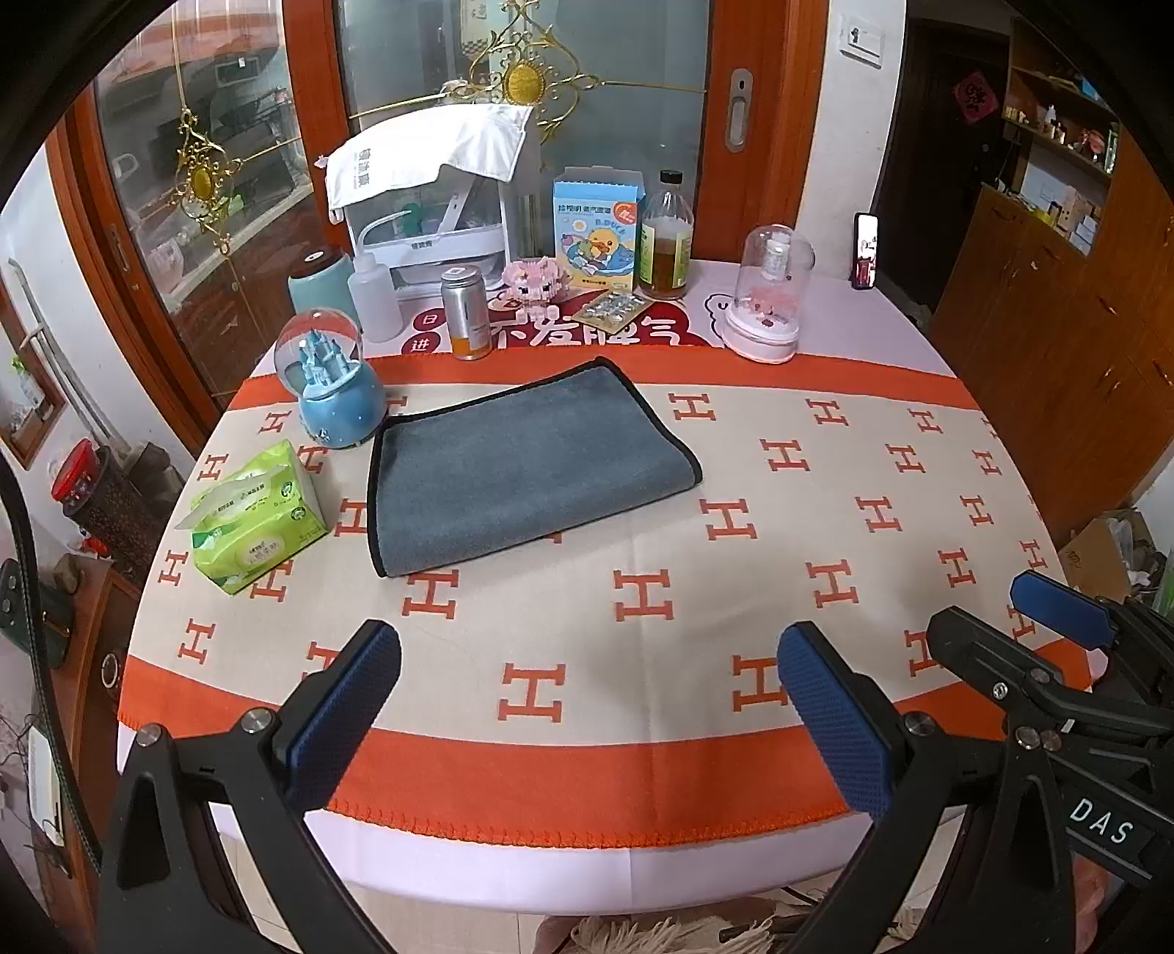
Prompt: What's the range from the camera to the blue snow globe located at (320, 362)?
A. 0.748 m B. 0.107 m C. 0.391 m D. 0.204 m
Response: C

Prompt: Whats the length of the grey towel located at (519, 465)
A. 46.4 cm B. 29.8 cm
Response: B

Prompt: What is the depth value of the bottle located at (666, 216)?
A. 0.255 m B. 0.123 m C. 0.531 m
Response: C

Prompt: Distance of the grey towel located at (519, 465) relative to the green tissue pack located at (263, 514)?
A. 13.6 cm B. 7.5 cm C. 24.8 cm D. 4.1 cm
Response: C

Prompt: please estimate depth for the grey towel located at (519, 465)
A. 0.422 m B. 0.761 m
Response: A

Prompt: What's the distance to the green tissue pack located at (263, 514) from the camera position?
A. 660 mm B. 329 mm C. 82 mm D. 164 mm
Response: B

